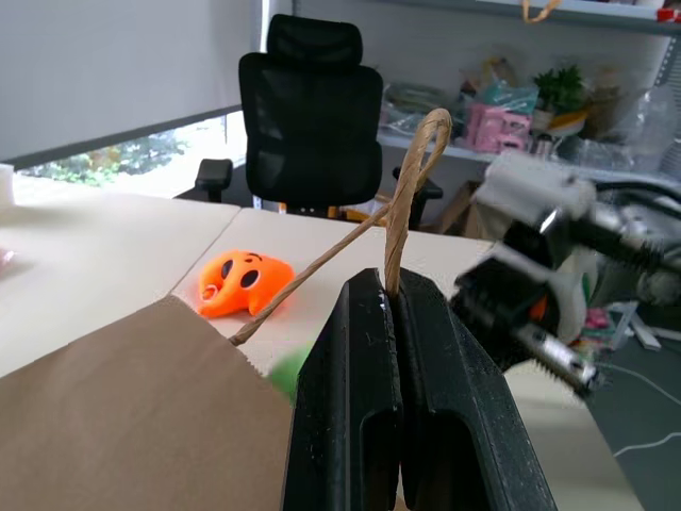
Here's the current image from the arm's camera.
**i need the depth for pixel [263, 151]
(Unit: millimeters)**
Roughly 1161 mm.

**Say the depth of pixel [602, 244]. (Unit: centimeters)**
Roughly 20.3 cm.

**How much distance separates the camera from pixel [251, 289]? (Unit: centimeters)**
Roughly 40.2 cm.

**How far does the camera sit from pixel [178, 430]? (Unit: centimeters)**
Roughly 12.8 cm.

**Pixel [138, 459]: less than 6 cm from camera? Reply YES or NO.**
NO.

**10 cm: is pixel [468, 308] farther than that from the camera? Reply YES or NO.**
YES.

